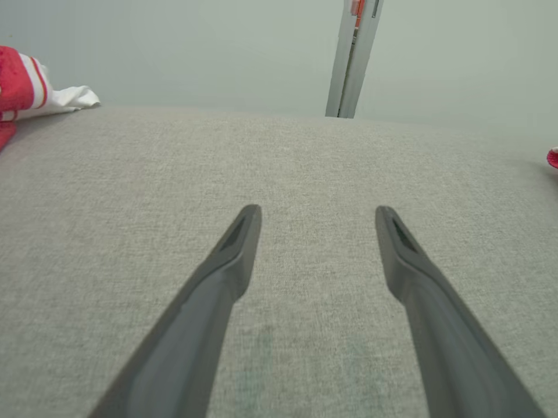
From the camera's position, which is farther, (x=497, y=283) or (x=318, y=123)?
(x=318, y=123)

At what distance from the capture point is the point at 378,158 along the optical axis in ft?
0.925

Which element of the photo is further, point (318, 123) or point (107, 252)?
point (318, 123)

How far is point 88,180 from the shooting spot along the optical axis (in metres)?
0.228

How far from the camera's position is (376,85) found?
0.642 meters

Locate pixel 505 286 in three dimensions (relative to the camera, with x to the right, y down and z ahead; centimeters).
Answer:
(15.1, 5.2, 17.3)

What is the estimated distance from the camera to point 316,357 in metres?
0.140

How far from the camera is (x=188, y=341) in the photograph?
0.066 metres

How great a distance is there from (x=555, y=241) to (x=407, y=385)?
0.192 metres

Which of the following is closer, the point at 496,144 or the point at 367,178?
the point at 367,178

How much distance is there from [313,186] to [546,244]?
195 millimetres

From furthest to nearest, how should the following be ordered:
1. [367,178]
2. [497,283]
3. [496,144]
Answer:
[496,144], [367,178], [497,283]

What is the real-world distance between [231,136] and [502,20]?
69.1cm

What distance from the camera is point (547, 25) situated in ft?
1.816

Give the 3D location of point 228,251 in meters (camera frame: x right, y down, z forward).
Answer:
(-0.015, 0.013, 0.086)

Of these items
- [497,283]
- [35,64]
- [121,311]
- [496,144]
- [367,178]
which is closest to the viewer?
[121,311]

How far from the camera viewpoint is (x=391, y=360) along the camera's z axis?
140mm

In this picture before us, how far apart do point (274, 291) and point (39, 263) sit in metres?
0.135

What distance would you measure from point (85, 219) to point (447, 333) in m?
0.217

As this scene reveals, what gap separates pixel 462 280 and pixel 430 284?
0.455ft

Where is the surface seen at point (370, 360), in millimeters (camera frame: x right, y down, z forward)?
(46, 76, 140)

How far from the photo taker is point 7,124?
0.280m

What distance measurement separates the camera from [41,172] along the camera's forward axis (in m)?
0.236
